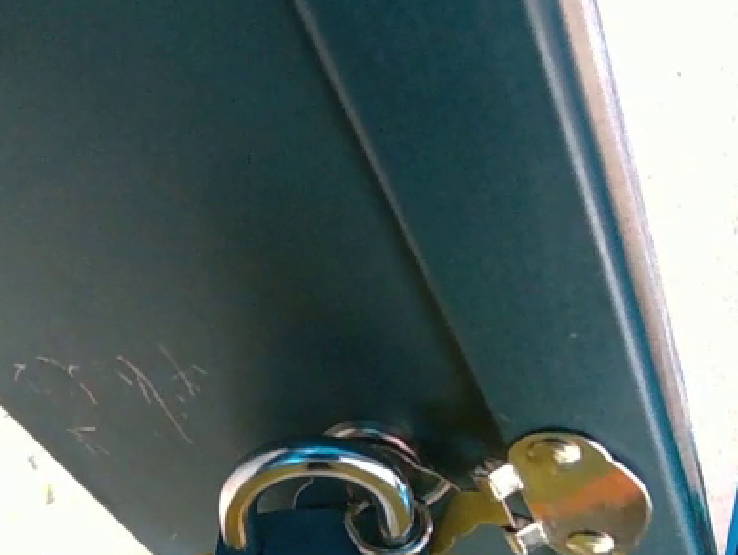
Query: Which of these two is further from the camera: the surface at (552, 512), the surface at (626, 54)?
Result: surface at (626, 54)
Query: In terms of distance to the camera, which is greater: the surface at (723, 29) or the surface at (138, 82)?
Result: surface at (723, 29)
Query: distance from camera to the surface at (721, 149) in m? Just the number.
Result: 0.449
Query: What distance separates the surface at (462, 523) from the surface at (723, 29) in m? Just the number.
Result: 0.424
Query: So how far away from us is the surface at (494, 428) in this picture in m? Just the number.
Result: 0.076
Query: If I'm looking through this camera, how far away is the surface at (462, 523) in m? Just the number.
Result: 0.088
